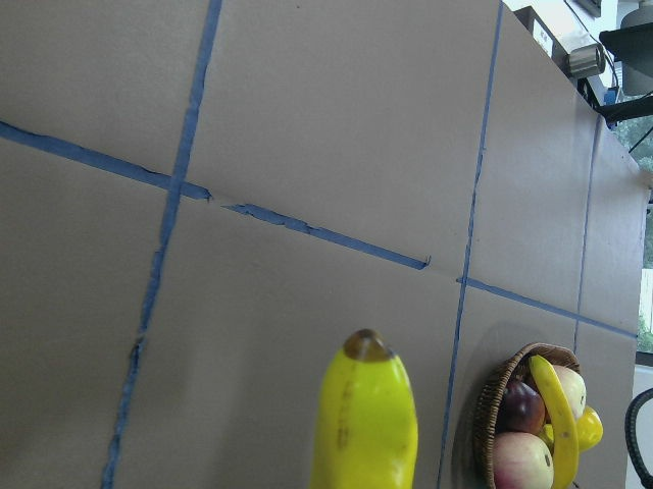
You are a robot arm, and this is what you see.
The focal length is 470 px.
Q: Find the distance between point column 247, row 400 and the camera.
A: 38.0 cm.
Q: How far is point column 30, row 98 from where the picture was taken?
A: 27.5 cm.
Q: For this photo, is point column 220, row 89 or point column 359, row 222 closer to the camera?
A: Point column 220, row 89.
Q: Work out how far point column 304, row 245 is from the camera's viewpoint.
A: 41.9 cm.
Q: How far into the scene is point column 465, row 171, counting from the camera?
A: 60.0 cm.
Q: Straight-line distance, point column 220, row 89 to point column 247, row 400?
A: 24.5 cm.
